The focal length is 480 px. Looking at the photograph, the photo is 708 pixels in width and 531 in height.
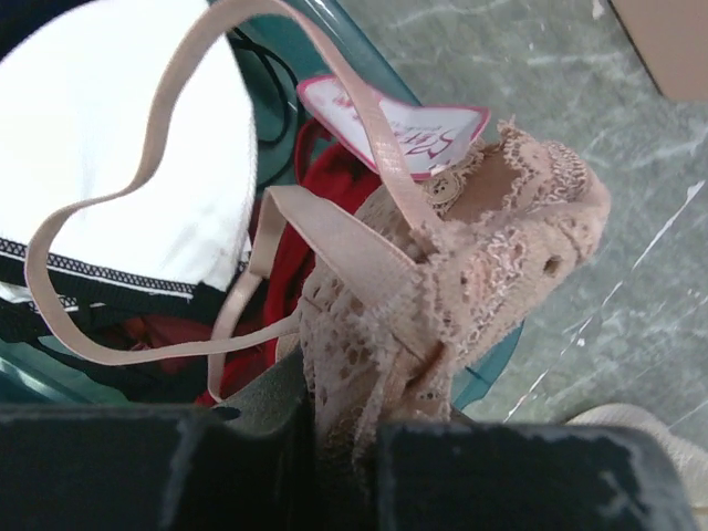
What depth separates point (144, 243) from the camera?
233mm

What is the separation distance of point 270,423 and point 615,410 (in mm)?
439

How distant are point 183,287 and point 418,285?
19.5cm

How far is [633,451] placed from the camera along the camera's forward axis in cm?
3.1

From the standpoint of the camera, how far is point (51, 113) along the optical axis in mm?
203

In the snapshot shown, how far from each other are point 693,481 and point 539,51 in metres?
0.309

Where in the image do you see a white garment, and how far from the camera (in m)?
[117,143], 0.217 m

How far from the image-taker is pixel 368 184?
236 mm

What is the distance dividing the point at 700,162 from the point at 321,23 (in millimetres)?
357

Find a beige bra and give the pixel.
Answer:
(460, 254)

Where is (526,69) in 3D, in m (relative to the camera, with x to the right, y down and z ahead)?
(0.122, -0.139, 0.332)

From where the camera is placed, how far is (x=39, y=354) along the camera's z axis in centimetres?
28.3

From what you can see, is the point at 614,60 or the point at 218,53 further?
the point at 614,60

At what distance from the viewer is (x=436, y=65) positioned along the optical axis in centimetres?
31.5

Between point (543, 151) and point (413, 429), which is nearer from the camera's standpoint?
point (413, 429)

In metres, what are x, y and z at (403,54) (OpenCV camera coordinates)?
(0.032, -0.137, 0.308)

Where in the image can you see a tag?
[394,116]

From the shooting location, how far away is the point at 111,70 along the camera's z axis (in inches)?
8.13

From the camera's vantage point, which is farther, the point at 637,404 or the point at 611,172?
the point at 637,404

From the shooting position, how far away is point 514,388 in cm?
38.5
